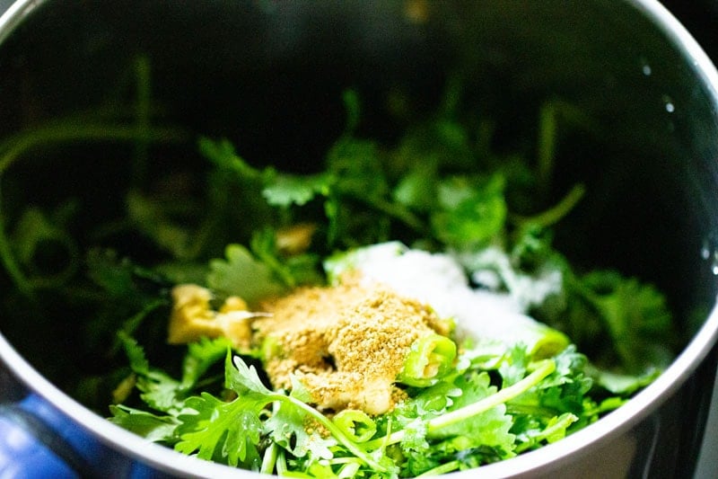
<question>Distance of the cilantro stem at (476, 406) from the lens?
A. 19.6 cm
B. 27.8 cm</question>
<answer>A. 19.6 cm</answer>
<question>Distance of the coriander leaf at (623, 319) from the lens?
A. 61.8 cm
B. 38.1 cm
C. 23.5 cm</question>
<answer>C. 23.5 cm</answer>
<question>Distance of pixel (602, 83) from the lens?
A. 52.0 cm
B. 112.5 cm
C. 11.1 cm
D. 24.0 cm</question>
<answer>D. 24.0 cm</answer>
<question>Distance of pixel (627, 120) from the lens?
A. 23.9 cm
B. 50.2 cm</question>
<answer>A. 23.9 cm</answer>
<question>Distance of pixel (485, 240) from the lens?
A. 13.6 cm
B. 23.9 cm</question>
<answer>B. 23.9 cm</answer>
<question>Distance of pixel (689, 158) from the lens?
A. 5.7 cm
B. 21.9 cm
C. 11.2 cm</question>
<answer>B. 21.9 cm</answer>
